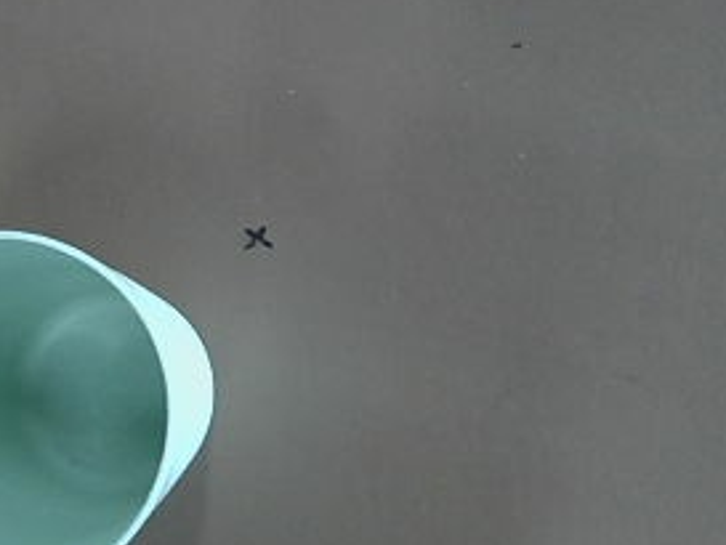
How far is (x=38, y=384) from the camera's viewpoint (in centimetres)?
32.9

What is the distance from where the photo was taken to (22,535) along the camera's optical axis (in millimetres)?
282

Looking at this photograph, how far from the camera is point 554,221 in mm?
321

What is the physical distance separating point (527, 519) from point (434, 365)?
0.046 meters

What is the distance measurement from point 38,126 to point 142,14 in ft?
0.139

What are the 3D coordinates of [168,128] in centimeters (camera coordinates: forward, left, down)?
(33.3, 5.3, -3.9)

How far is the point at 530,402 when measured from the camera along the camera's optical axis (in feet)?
1.050

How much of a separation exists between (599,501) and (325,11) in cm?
14.6

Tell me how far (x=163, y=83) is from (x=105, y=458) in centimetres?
10.3

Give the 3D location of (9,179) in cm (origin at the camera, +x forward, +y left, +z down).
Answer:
(33.7, 9.9, -2.6)

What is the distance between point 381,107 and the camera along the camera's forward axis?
1.074 feet

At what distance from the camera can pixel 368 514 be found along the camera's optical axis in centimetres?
32.3

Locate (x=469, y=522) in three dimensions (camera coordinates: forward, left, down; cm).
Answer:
(32.0, -2.7, 6.5)

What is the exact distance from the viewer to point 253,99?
33.1 cm

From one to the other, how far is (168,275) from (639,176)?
4.97 inches

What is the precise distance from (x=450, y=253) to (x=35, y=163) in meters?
0.117

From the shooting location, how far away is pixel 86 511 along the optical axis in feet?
1.013

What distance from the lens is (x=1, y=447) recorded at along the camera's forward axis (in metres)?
0.315
